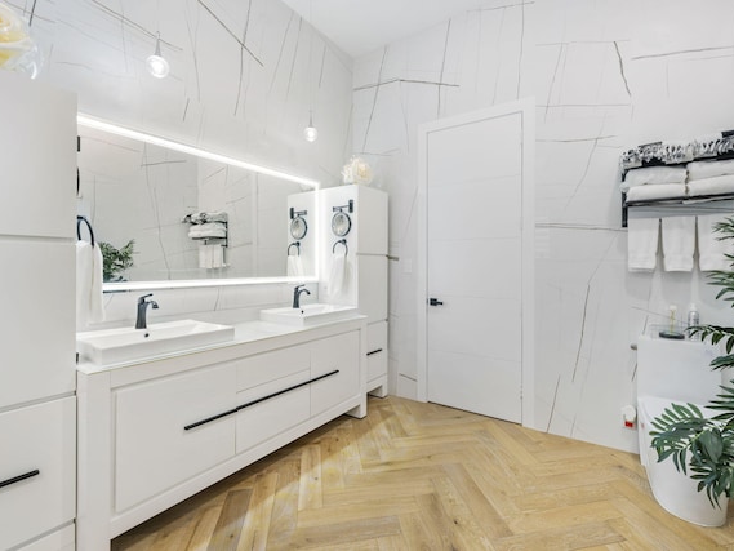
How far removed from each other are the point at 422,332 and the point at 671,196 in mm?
1908

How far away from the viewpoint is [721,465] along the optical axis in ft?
2.97

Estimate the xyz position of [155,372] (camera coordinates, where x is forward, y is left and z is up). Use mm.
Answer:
(1550, 890, -408)

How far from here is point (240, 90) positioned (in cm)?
250

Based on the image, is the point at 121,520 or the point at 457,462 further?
the point at 457,462

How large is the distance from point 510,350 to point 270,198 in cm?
214

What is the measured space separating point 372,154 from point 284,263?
1327mm

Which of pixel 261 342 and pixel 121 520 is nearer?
pixel 121 520

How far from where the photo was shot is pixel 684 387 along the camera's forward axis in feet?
6.38

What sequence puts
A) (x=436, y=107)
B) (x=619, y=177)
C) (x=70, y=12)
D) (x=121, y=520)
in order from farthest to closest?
(x=436, y=107), (x=619, y=177), (x=70, y=12), (x=121, y=520)

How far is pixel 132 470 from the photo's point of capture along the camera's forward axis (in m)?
1.48

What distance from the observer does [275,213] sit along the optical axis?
9.17 feet

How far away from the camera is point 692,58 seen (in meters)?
1.98

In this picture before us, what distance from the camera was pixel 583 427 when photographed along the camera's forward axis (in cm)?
235

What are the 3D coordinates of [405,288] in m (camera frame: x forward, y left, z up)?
(3.18, -0.35, -0.11)

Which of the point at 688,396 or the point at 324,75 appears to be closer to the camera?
the point at 688,396

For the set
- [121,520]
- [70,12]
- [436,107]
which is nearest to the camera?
[121,520]

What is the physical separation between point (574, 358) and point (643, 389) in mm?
402

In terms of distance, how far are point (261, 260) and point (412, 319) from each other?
136cm

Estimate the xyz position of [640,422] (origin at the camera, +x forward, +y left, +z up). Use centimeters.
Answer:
(201, -158, -85)

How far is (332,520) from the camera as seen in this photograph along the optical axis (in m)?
1.66

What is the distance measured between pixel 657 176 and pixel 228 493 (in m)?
2.90

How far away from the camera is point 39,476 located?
129 centimetres
